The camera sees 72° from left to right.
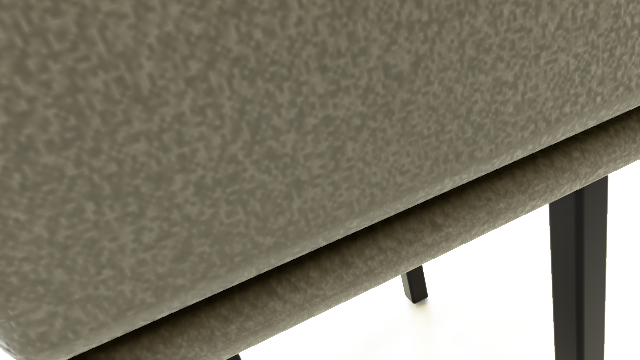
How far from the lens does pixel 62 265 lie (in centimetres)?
19.9

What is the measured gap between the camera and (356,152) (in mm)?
235

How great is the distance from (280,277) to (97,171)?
114 millimetres

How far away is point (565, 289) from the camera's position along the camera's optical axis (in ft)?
1.369

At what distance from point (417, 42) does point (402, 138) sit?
0.051 m

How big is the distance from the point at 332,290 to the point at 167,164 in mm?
120

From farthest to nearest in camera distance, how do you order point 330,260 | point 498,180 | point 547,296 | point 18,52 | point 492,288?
point 492,288
point 547,296
point 498,180
point 330,260
point 18,52

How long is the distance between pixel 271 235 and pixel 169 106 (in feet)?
0.273

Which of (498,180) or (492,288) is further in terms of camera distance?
(492,288)

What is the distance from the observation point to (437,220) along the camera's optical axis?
27.6cm

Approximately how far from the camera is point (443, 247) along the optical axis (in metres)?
0.281

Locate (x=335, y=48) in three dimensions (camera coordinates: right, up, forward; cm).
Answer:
(0.8, 6.4, 21.3)

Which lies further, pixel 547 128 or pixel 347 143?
pixel 547 128

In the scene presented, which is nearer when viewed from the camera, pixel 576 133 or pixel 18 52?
pixel 18 52

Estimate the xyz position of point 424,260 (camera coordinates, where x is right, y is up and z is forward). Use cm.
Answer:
(6.7, -5.1, 28.0)

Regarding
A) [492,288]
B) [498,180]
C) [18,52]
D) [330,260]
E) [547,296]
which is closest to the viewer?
[18,52]

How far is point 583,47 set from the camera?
10.61 inches

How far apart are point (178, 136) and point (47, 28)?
0.064m

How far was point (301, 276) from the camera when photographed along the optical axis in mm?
255

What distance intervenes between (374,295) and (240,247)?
27.74 inches

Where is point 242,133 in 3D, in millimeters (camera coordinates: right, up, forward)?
(-37, 22, 210)

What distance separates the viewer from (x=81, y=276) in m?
0.203

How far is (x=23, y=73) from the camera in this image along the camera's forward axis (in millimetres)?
171
